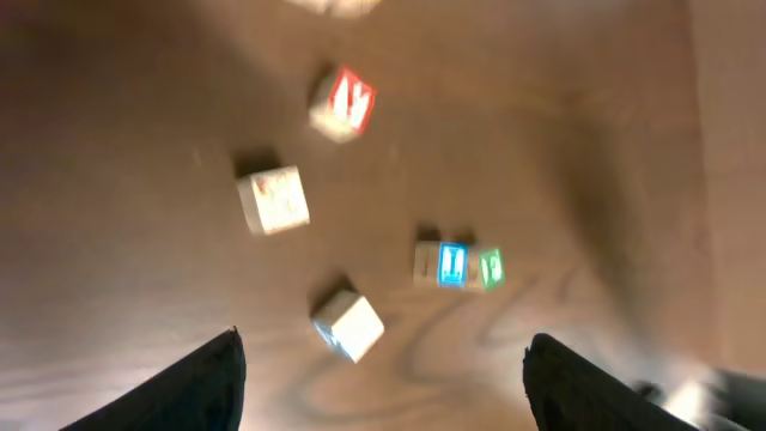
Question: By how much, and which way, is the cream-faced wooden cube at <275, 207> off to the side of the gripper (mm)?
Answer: 63 mm left

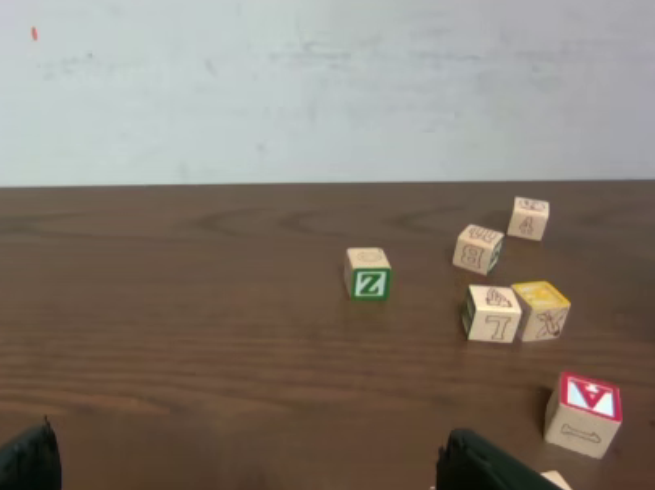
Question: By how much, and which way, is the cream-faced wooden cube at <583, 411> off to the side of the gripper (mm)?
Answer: 178 mm right

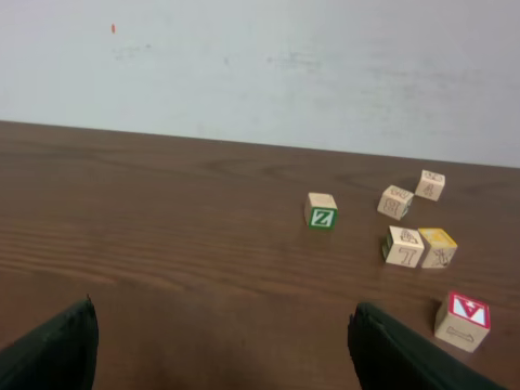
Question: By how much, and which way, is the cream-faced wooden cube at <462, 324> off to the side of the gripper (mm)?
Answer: 190 mm right

